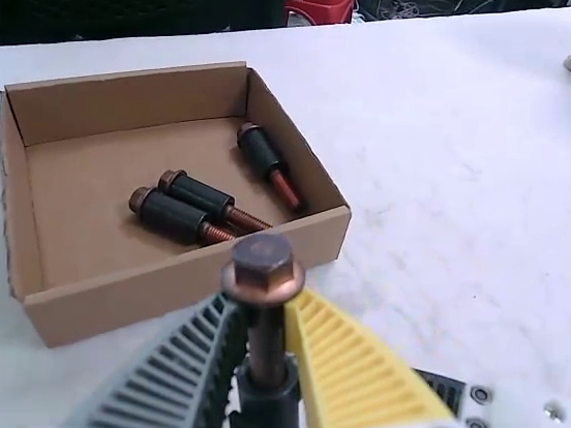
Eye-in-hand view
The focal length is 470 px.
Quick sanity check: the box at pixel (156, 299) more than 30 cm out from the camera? no
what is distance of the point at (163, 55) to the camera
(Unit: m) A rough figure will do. 0.37 m
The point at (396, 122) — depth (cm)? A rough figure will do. 35 cm
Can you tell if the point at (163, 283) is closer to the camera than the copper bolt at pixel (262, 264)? no
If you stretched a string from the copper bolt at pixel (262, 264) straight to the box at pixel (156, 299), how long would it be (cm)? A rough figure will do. 12 cm
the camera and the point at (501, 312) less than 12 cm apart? no
